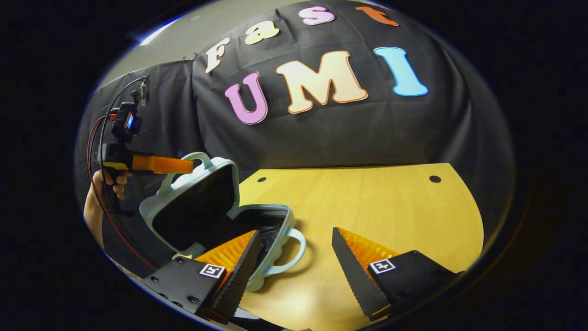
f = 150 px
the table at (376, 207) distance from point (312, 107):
53 centimeters
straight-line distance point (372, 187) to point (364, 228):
22 centimeters
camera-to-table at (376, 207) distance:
42 centimeters
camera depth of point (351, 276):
7 centimeters
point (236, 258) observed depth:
9 centimeters
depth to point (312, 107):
61 centimeters
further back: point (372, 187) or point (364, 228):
point (372, 187)
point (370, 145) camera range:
60 centimeters
